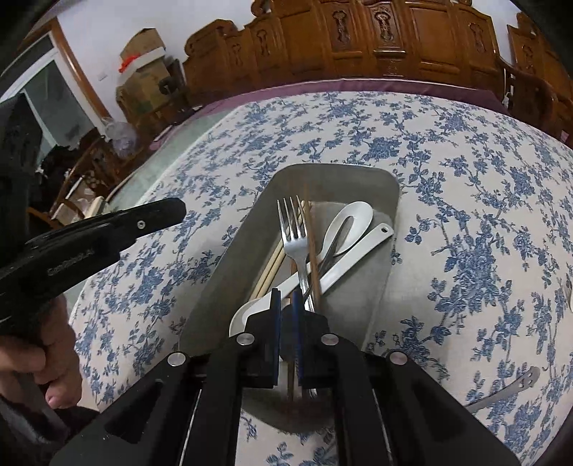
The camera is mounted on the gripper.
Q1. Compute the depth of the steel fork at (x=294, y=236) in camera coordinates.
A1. Approximately 201 millimetres

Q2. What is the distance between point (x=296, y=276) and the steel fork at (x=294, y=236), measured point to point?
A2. Approximately 40 millimetres

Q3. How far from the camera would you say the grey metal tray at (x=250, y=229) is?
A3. Approximately 197 millimetres

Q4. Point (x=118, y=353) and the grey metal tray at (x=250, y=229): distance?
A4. Approximately 257 millimetres

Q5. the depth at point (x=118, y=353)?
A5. Approximately 208 millimetres

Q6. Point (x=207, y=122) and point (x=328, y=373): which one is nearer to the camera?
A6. Point (x=328, y=373)

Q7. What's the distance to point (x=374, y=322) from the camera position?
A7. Approximately 157 millimetres

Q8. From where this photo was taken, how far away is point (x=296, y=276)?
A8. Approximately 180 millimetres

